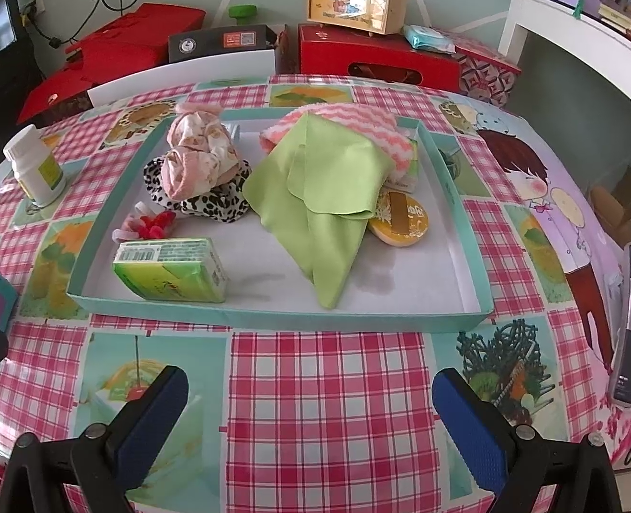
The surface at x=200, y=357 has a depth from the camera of 6 inches.
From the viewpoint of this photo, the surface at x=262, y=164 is 9 inches away.
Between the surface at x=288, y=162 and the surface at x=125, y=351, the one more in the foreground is the surface at x=125, y=351.
